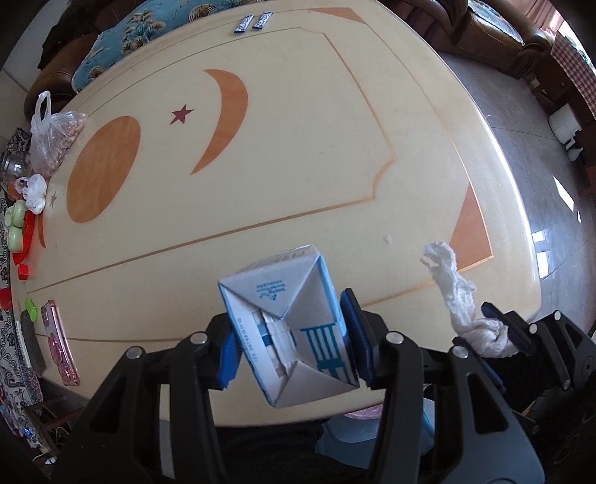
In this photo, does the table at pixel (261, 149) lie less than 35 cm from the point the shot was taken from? Yes.
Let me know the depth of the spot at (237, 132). 24.5 cm.
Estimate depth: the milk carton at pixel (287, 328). 8.3 cm.
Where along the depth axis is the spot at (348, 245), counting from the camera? 21.8 cm.
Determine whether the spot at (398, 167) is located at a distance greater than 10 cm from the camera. Yes.
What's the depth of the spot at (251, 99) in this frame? 25.4 cm.
